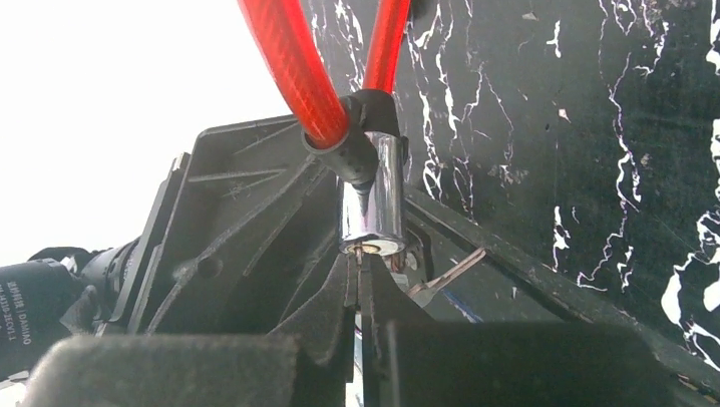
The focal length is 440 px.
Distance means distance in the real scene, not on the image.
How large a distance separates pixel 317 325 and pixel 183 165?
5.37 inches

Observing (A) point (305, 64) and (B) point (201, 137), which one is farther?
(B) point (201, 137)

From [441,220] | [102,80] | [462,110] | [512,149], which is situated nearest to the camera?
[512,149]

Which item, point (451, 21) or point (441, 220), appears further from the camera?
point (441, 220)

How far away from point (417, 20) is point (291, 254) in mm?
197

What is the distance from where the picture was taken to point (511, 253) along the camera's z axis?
304mm

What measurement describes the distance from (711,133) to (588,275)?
0.101 metres

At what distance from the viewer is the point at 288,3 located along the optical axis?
9.1 cm

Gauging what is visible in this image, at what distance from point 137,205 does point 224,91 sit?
0.725 feet

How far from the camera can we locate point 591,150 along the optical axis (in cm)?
20.0

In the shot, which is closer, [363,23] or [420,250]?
[363,23]

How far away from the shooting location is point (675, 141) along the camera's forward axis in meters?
0.163

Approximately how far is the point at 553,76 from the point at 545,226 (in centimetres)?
8.6

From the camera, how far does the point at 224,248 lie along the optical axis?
0.157m

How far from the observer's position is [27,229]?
628mm

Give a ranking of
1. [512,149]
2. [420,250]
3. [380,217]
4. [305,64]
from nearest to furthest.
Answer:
[305,64] < [380,217] < [512,149] < [420,250]

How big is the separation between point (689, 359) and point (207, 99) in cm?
64.9

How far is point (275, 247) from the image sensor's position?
17.4 centimetres

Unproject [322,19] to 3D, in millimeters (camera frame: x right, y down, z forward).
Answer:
(-39, -192, 456)

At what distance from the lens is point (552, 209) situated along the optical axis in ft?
0.781

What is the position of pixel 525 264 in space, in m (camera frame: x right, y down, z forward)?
(0.115, 0.042, 0.299)

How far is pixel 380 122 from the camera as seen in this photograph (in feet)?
0.512

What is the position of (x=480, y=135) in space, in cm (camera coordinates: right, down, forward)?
(7.7, -4.3, 27.5)
